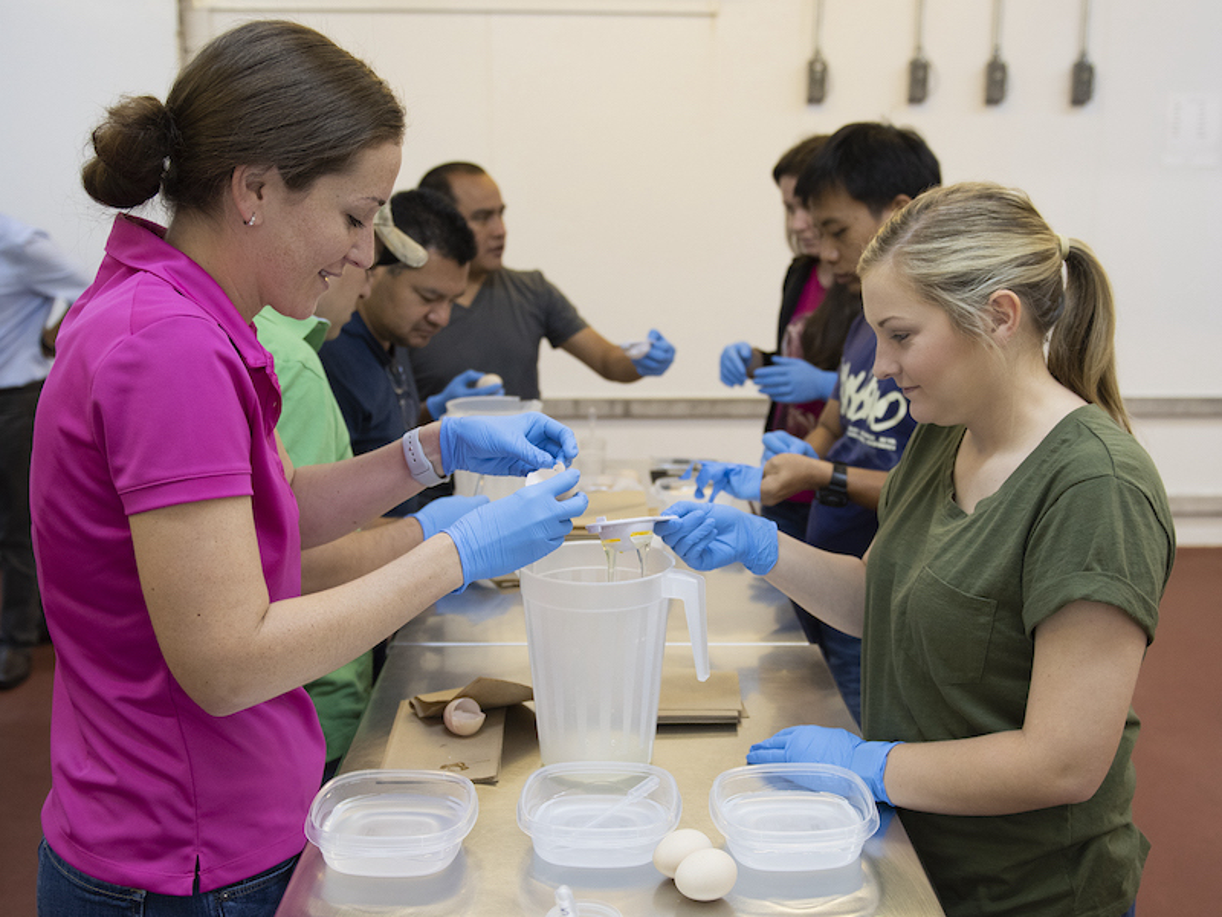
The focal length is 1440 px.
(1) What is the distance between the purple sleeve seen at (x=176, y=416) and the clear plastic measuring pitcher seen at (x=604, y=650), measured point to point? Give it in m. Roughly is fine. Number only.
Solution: 0.5
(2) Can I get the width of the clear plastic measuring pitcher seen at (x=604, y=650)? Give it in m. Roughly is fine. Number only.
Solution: 0.2
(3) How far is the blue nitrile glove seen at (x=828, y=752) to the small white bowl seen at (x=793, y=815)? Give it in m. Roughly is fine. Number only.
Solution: 0.1
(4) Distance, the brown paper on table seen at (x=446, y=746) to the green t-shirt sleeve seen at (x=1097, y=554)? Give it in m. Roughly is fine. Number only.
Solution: 0.7
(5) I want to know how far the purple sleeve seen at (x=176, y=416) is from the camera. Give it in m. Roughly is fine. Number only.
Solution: 1.2
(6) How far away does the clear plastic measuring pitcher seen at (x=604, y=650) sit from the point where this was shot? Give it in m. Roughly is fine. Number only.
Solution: 1.4
